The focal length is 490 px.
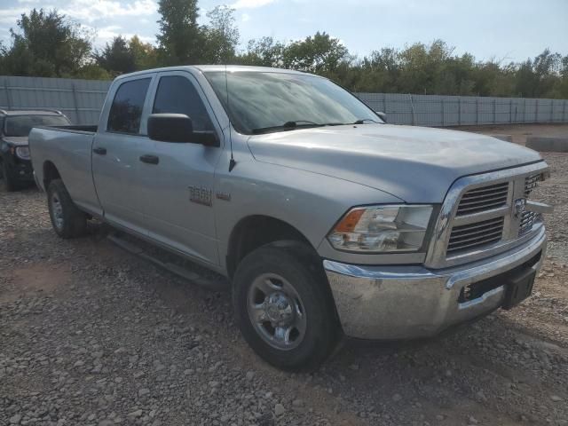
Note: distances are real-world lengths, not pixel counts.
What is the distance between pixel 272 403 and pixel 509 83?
58264mm

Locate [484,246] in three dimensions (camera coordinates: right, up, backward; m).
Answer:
(1.09, -0.18, -2.64)

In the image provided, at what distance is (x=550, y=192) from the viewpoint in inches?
334

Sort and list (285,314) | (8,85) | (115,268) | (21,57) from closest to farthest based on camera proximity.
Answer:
(285,314) → (115,268) → (8,85) → (21,57)

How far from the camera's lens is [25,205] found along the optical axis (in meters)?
8.69

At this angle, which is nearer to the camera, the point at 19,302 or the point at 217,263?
the point at 217,263

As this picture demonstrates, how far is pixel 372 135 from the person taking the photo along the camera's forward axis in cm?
317

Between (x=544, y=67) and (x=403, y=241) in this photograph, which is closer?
(x=403, y=241)

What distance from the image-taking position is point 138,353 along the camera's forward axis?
130 inches

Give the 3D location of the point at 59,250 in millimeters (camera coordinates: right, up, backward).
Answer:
(-2644, -445, -5727)

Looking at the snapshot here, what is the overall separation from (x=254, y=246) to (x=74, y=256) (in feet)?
10.2

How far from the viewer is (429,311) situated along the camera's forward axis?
2.38m

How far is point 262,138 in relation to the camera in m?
3.17

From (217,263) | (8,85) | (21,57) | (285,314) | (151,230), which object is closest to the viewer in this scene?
(285,314)

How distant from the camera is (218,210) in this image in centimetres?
322

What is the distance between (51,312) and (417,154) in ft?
10.4

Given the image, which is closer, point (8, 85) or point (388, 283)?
point (388, 283)

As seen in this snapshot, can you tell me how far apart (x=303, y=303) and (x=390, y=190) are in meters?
0.79

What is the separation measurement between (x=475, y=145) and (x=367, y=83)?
43353 mm

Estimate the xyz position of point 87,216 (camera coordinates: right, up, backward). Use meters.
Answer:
(-2.48, -0.04, -6.11)

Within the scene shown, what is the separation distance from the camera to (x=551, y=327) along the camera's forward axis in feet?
11.6

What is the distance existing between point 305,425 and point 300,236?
1.03 m

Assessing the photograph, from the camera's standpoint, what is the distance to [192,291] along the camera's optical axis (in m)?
4.36
